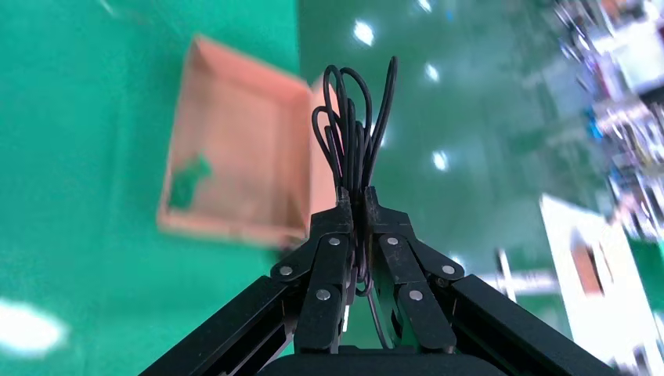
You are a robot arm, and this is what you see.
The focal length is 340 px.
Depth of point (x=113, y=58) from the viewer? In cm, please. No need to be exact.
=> 38 centimetres
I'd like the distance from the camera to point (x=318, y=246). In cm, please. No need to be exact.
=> 11 centimetres
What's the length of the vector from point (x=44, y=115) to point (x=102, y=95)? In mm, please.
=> 56 millimetres
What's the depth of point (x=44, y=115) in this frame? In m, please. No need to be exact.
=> 0.33 metres
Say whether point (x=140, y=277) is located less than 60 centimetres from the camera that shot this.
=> yes
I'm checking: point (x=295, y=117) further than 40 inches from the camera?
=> no
